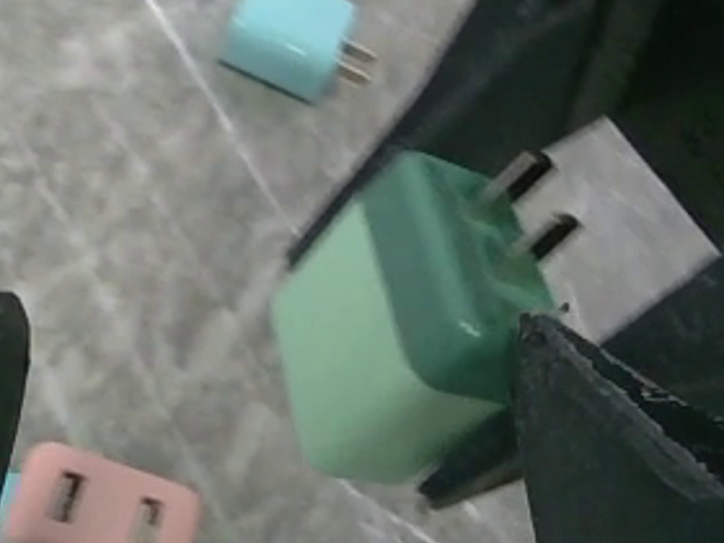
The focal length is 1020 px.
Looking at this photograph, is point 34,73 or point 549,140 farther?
point 34,73

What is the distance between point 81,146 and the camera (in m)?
0.35

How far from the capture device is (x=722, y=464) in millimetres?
93

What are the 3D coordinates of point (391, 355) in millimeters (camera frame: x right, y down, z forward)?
(4, 13, 160)

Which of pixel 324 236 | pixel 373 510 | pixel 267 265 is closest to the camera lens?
pixel 324 236

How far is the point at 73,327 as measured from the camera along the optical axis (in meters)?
0.32

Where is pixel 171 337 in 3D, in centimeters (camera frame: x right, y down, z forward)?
(-6.2, 2.1, 32.6)

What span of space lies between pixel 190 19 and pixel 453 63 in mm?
242

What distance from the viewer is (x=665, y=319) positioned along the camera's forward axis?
153 mm

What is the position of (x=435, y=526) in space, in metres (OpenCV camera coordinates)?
(0.023, 0.081, 0.330)

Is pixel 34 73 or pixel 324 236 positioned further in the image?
pixel 34 73

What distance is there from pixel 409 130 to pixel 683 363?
6.1cm

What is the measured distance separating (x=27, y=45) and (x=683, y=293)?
0.28 m

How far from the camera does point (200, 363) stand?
326 mm

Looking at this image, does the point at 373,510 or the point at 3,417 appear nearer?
the point at 3,417

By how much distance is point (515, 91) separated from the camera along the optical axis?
7.08 inches

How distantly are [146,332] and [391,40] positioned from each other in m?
0.18

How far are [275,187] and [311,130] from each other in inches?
1.30

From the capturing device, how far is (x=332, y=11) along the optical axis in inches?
15.23

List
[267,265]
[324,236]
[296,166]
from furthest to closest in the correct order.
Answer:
[296,166]
[267,265]
[324,236]

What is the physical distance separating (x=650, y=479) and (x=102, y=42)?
32.2 centimetres

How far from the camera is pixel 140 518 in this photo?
21.8 centimetres

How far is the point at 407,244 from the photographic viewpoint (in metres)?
0.17
